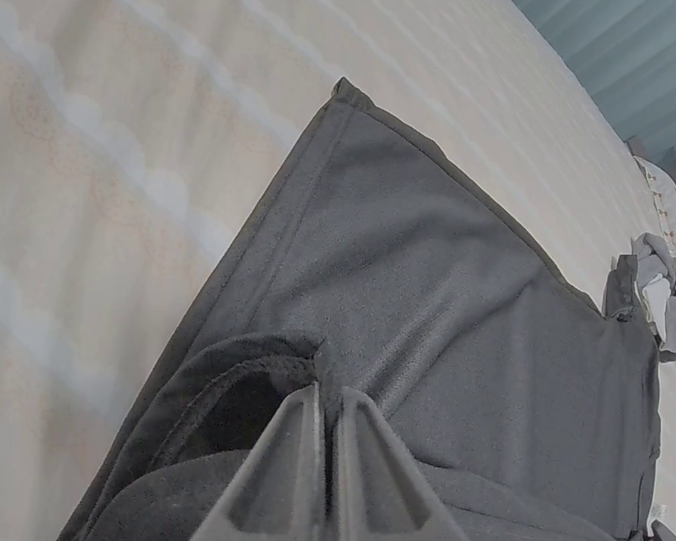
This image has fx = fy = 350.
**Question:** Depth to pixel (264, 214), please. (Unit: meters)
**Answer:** 0.160

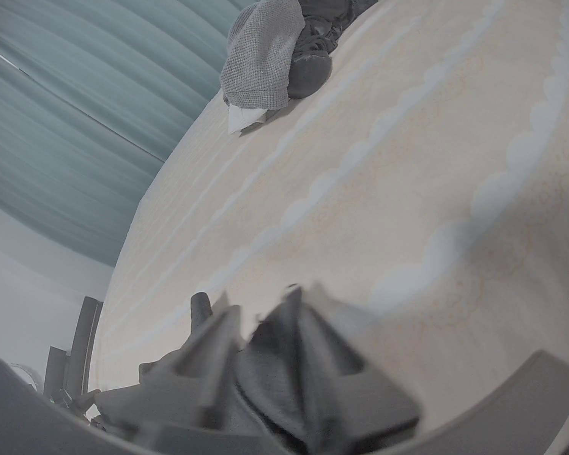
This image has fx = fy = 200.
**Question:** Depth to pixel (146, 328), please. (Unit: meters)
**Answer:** 0.235

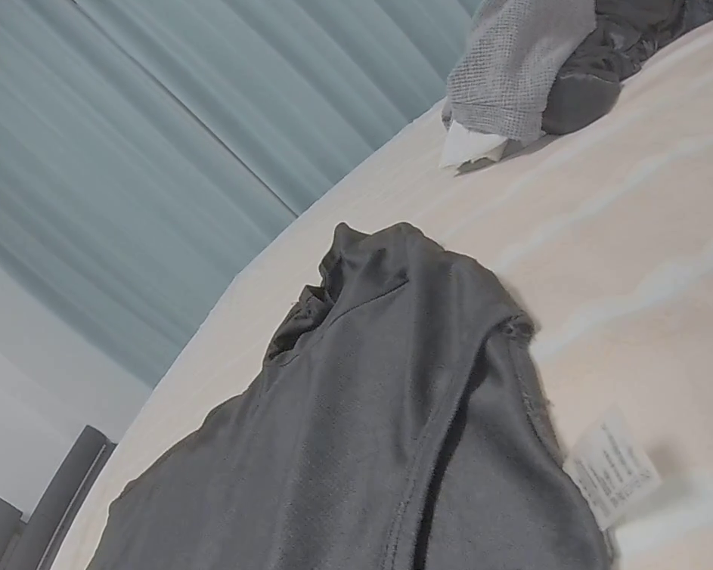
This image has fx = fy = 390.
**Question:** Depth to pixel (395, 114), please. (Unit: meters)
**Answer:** 1.497

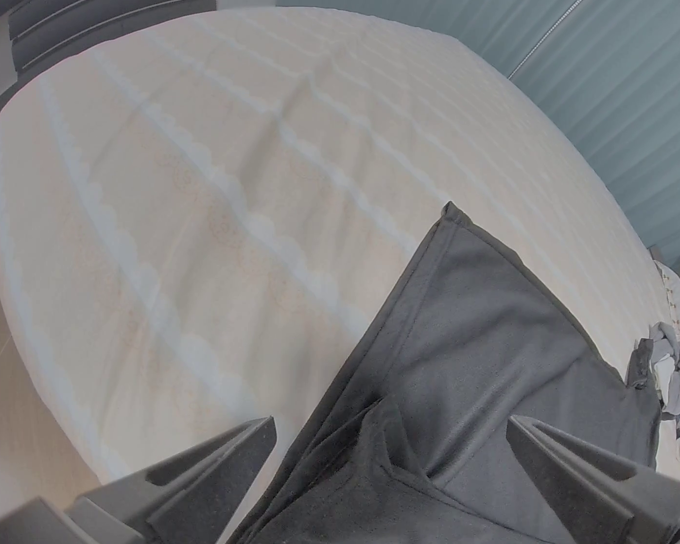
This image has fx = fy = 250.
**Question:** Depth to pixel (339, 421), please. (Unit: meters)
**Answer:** 0.116

